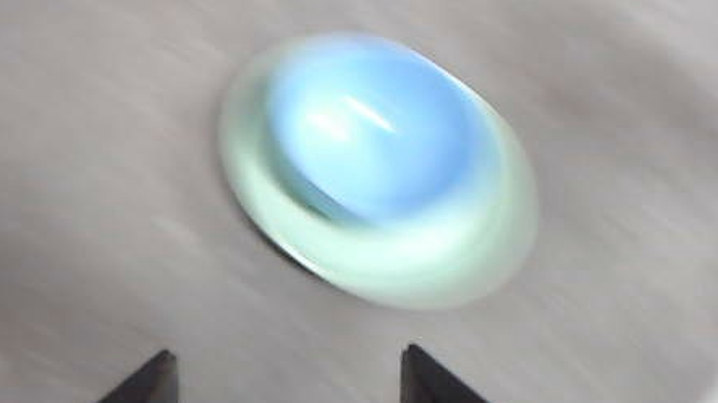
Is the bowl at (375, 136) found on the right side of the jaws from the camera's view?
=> yes
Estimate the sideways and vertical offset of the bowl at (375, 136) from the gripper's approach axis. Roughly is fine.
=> right 2 in and down 3 in
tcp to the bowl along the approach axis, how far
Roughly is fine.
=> approx. 15 in
